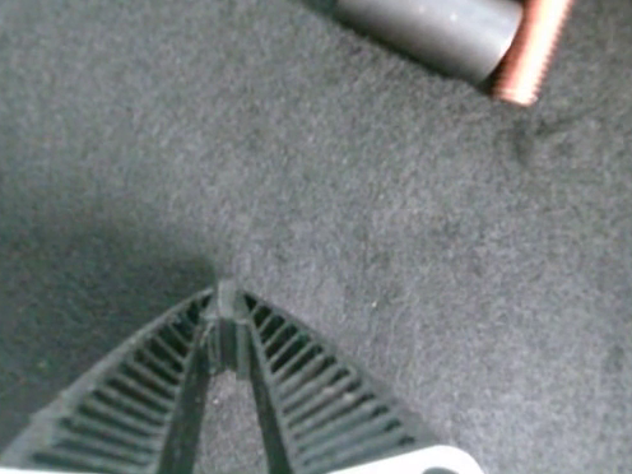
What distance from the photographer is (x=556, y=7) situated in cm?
13.3

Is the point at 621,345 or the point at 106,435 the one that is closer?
the point at 106,435

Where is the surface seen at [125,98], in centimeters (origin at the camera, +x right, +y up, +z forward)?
(-4.6, 3.4, 13.9)

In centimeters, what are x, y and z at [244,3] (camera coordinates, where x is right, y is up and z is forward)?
(-1.7, 5.7, 13.8)

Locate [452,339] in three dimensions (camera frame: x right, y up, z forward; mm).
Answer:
(35, -26, 149)

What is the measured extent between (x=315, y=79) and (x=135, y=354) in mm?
78

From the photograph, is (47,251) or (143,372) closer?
(143,372)

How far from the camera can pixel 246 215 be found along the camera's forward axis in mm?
143

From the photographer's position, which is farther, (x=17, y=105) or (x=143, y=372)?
(x=17, y=105)

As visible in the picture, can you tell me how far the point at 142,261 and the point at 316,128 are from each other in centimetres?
5.5

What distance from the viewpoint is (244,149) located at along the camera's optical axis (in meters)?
0.141

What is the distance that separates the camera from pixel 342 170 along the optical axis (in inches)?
5.63

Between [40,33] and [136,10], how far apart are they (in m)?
0.024

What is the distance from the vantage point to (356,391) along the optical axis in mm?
98

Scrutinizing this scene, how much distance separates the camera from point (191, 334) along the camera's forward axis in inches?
4.57

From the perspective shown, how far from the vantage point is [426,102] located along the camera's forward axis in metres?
0.143

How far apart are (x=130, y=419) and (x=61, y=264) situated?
6.7cm

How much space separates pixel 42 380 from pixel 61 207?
4.2 cm

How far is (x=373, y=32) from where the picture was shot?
13.6cm

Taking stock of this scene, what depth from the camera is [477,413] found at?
149 mm

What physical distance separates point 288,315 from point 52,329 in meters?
0.063
